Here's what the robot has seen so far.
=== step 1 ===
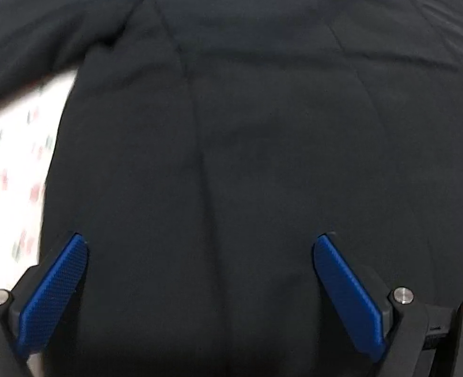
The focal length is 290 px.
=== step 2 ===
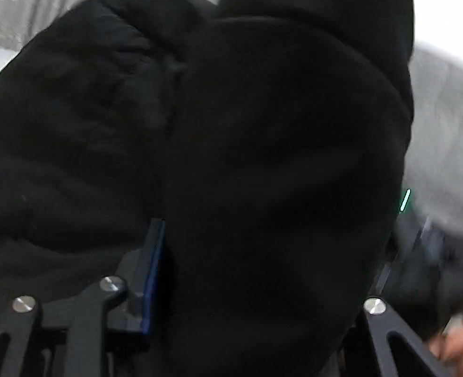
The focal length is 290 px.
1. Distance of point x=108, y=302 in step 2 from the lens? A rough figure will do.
~7 cm
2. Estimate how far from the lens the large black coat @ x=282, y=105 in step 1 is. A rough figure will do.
~14 cm
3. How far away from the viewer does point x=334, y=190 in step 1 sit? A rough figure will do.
~13 cm
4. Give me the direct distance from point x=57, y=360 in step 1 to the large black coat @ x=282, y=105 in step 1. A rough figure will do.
~16 cm
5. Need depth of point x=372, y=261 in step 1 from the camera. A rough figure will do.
~12 cm
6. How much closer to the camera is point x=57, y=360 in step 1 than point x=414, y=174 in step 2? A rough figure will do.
79 cm
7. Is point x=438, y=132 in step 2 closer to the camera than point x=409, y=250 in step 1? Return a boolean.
false
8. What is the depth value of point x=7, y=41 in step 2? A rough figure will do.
~145 cm
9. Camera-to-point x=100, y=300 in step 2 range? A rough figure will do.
~7 cm
